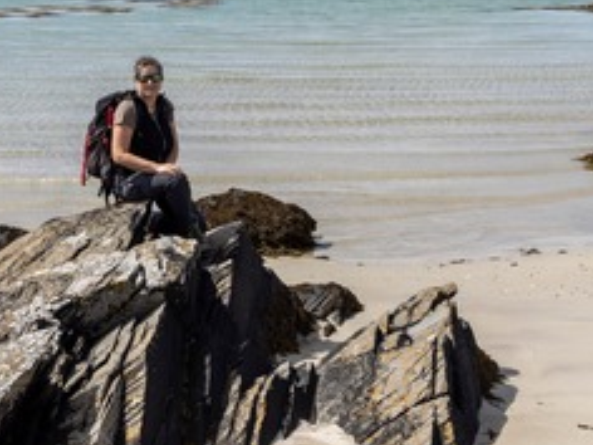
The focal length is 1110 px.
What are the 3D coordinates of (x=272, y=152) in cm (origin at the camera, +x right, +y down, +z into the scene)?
(-49, -134, 2097)

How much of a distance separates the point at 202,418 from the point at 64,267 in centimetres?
162

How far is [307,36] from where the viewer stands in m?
43.9

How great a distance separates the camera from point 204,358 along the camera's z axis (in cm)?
816

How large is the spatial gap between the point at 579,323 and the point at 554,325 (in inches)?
10.4

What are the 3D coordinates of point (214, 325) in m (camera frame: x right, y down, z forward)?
(-0.63, 0.77, 8.41)

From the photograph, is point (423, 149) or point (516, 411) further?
point (423, 149)

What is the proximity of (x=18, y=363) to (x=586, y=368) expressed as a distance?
4946 millimetres

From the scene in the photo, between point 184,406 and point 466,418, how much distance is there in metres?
1.95

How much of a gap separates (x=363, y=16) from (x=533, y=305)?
43.4 metres

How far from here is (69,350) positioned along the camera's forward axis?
24.7 ft

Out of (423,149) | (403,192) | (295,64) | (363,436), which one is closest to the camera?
(363,436)

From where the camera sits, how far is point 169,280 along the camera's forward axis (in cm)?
798

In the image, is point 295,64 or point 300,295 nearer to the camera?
point 300,295

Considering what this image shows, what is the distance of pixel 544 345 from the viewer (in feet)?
33.9

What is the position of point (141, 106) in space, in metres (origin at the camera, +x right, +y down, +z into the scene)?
(-1.45, -1.08, 10.24)

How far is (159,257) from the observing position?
324 inches

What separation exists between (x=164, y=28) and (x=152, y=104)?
129 feet

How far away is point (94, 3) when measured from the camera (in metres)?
64.8

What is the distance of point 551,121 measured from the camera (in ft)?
79.8

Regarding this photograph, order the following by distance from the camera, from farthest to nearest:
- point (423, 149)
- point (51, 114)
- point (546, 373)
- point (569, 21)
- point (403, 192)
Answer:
1. point (569, 21)
2. point (51, 114)
3. point (423, 149)
4. point (403, 192)
5. point (546, 373)

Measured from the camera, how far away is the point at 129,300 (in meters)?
7.89

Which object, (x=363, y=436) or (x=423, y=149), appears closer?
(x=363, y=436)
